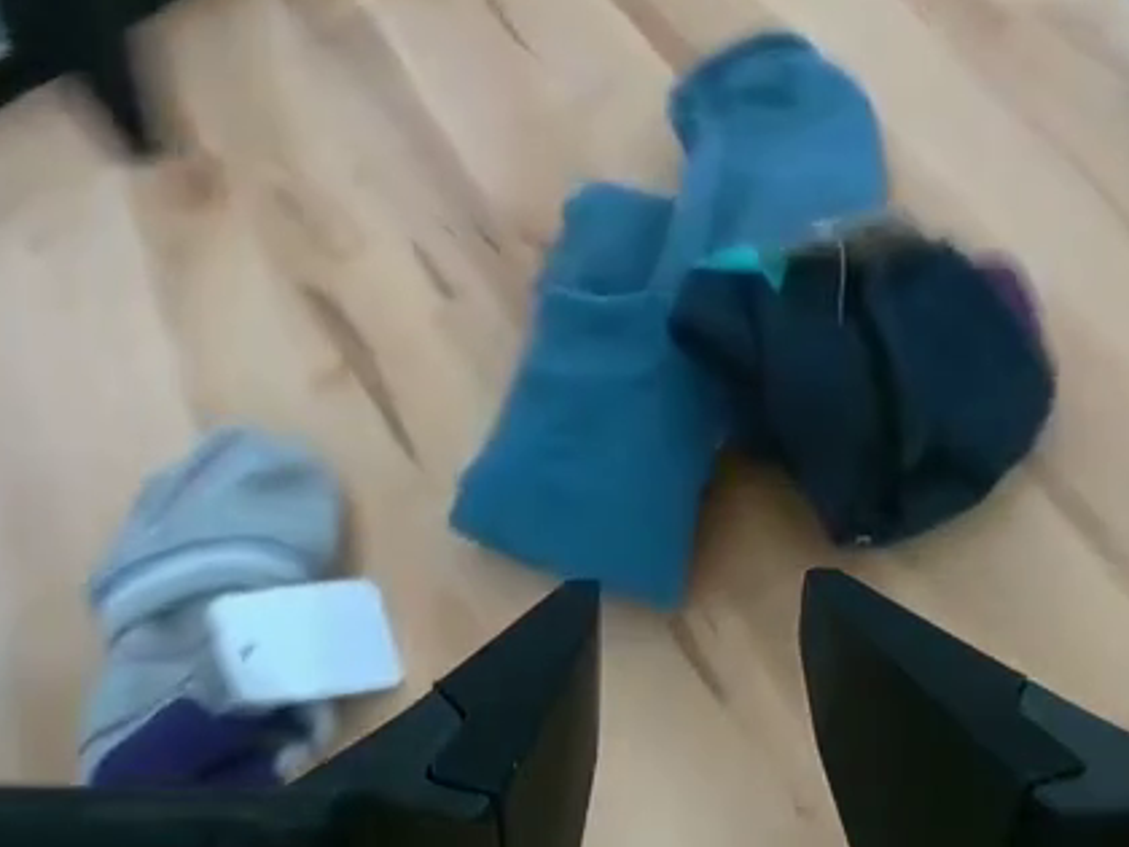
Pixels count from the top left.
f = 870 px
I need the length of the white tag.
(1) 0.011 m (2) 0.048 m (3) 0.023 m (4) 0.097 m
2
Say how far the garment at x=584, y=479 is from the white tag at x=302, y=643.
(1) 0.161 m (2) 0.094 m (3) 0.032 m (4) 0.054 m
2
